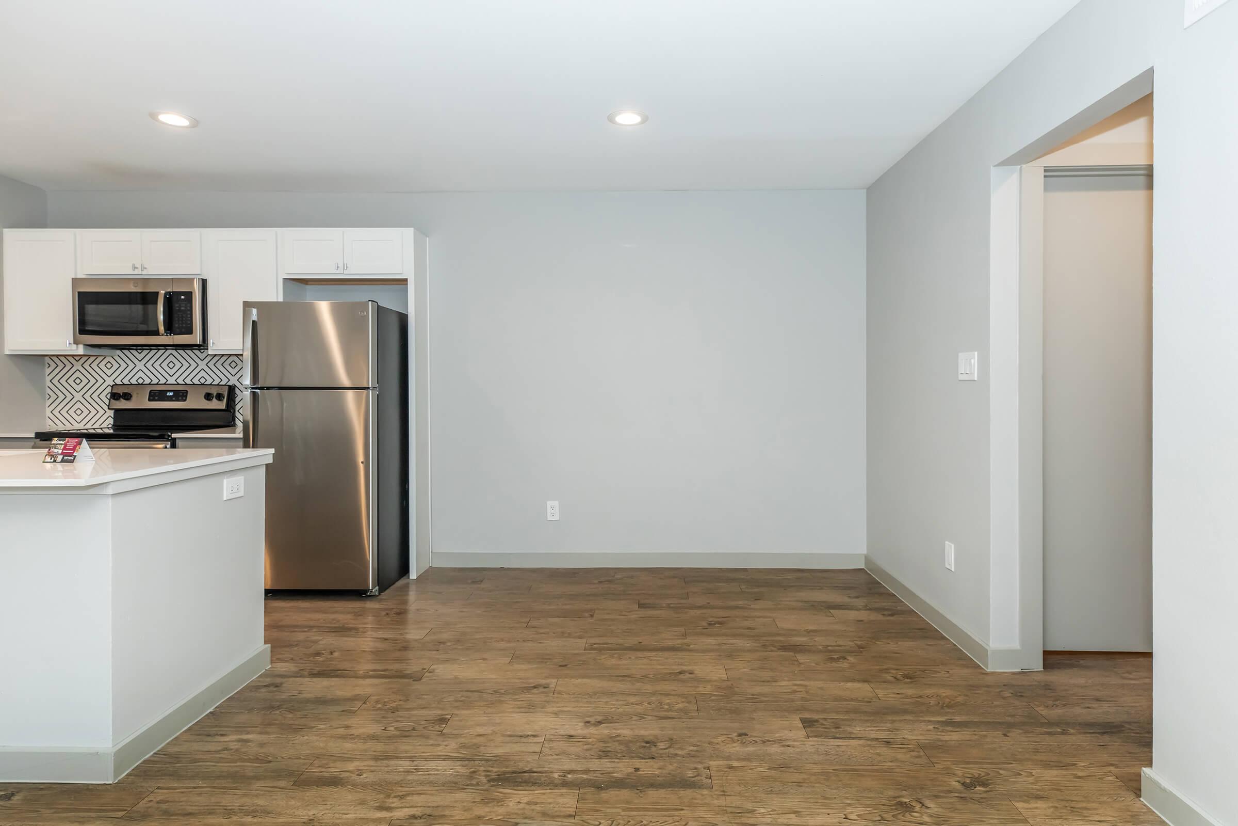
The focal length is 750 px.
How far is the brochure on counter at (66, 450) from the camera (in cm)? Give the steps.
Endpoints: (43, 458), (94, 457)
Real size ≈ 16.2 cm
Size in pixels = √((94 − 43)² + (458 − 457)²) = 51 px
Depth = focal length × real size / size in pixels = 750 × 16.2 / 51 = 238.2 cm
